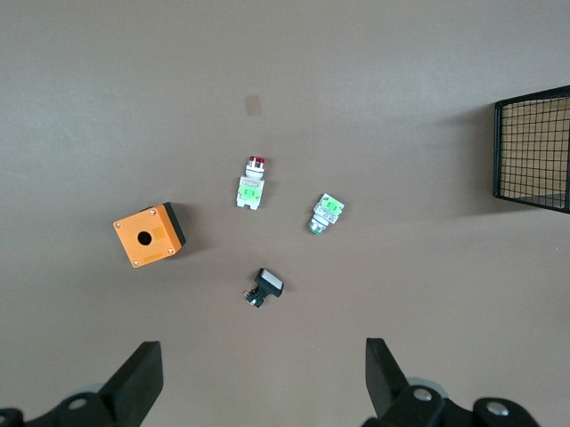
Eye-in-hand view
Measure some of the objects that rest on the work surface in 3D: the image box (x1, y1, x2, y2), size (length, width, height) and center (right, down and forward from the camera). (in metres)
- orange box: [113, 202, 185, 268]; [0.080, 0.078, 0.063]; [-0.207, 0.030, 0.551] m

